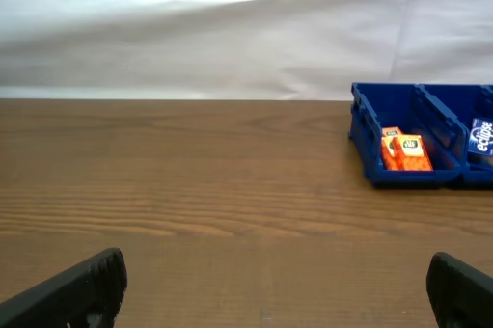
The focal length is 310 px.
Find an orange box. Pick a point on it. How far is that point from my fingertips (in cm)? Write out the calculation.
Where the fingertips would meet: pixel (270, 271), depth ≈ 9.6 cm
Orange box: pixel (410, 152), depth ≈ 38.3 cm
Ahead = object depth − fingertip depth = 38.3 − 9.6 = 28.7 cm
Right of the fingertips ≈ 17.2 cm
Down from the fingertips ≈ -3.9 cm
Total distance = √(ahead² + right² + down²) = √(28.7² + 17.2² + (-3.9)²) = 33.7 cm
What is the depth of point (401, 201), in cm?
36.4
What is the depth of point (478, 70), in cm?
56.2
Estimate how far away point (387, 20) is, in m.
0.52
